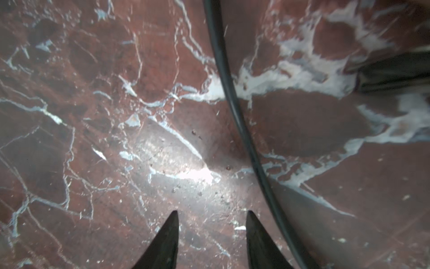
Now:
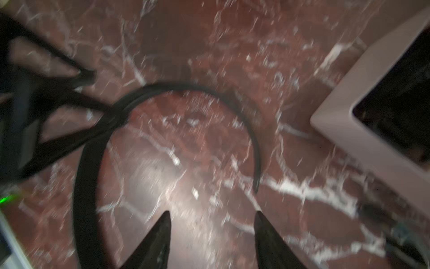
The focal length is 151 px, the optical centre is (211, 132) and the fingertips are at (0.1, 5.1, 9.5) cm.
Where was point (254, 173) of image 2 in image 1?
[160, 90]
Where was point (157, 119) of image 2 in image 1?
[3, 68]
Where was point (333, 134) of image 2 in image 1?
out of view
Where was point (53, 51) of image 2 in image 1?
out of view
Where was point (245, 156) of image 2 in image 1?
[139, 67]
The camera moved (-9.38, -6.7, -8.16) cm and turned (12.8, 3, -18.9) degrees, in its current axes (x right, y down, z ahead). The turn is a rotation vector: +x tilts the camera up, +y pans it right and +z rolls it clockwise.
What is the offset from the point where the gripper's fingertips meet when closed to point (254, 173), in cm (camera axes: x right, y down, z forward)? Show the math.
Match in image 1: (160, 90)
Lens distortion: small
With the camera's turn undone = (160, 90) rotated by (-12.8, -3, 18.9) degrees = (164, 109)
Parallax in x = 164 − 254 = -90 px
Pixels from centre = 164 − 211 = -47 px
Depth = (focal length × move right − pixels from centre × move ahead) ÷ parallax = (151 × (-9.38) − (-47) × (-8.16)) ÷ (-90) = (-1416.38 − 383.52) ÷ (-90) = -1799.9 ÷ (-90) = 20.0 cm
Right of the camera ≈ 5.7 cm
Down from the camera ≈ 5.1 cm
From the fingertips = (right, down, depth) − fingertips = (5.7, 5.1, 20.0) − (0.1, 5.1, 9.5) = (5.6, 0.0, 10.5) cm
Would closing now pinch that exact spot? no
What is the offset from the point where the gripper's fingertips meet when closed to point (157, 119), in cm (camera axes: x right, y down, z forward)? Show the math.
Match in image 1: (3, 68)
Lens distortion: small
With the camera's turn undone = (3, 68) rotated by (-12.8, -3, 18.9) degrees = (30, 41)
Parallax in x = 30 − 157 = -127 px
Pixels from centre = 30 − 211 = -181 px
Depth = (focal length × move right − pixels from centre × move ahead) ÷ parallax = (151 × (-9.38) − (-181) × (-8.16)) ÷ (-127) = (-1416.38 − 1476.96) ÷ (-127) = -2893.34 ÷ (-127) = 22.8 cm
Right of the camera ≈ -8.1 cm
Down from the camera ≈ -1.7 cm
From the fingertips = (right, down, depth) − fingertips = (-8.1, -1.7, 22.8) − (0.1, 5.1, 9.5) = (-8.2, -6.8, 13.3) cm
Would closing now pinch that exact spot? no
